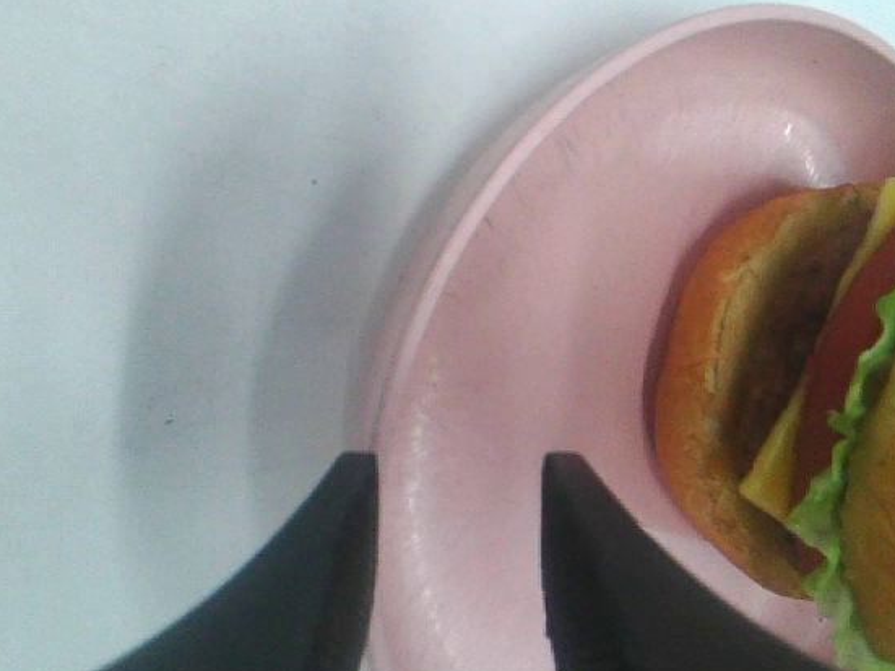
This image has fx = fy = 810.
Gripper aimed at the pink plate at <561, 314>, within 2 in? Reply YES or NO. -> YES
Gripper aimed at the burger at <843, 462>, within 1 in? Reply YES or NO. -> NO
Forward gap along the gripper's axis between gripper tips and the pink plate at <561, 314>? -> about 7.0 cm
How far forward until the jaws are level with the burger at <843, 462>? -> about 2.8 cm
